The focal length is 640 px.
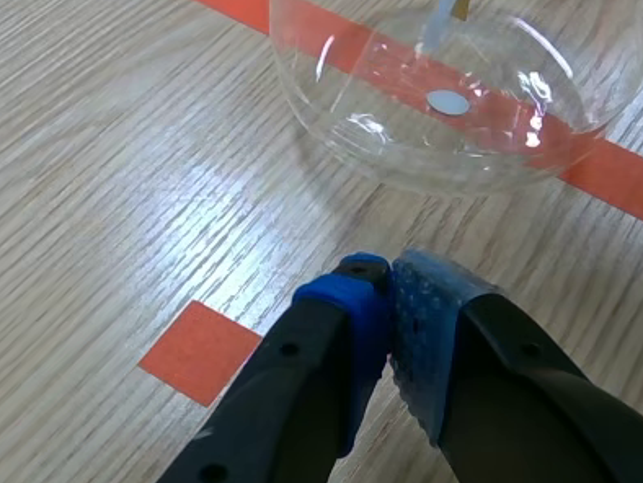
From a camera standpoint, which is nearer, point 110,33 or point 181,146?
point 181,146

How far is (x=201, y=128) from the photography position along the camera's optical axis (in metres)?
0.180

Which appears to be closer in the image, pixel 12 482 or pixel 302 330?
pixel 302 330

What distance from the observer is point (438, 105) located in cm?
18.0

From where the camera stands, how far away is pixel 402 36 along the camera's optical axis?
0.196m

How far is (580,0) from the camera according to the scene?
0.203 metres

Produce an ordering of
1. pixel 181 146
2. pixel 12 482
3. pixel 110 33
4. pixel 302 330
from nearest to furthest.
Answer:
pixel 302 330 → pixel 12 482 → pixel 181 146 → pixel 110 33

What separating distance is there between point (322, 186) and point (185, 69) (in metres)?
0.061

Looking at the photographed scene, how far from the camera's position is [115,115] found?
0.604ft

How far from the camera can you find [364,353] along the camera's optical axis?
0.108m

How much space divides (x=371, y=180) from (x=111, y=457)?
90 mm

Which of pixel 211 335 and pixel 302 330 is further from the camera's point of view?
pixel 211 335

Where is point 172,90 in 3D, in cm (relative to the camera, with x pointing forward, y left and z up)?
(18.9, 4.3, 4.4)

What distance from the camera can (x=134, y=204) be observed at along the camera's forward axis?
0.167 metres

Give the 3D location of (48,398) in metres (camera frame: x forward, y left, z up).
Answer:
(0.139, 0.059, -0.034)

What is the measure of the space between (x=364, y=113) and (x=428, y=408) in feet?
0.313

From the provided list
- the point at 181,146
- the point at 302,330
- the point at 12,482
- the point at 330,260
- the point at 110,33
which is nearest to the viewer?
the point at 302,330

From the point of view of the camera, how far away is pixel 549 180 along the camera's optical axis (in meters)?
0.165

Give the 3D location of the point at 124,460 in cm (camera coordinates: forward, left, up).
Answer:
(13.1, 4.0, -4.5)

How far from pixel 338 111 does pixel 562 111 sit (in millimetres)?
62

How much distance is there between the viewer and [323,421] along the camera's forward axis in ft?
0.296

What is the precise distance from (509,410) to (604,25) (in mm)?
156

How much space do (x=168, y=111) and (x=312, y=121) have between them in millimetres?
41
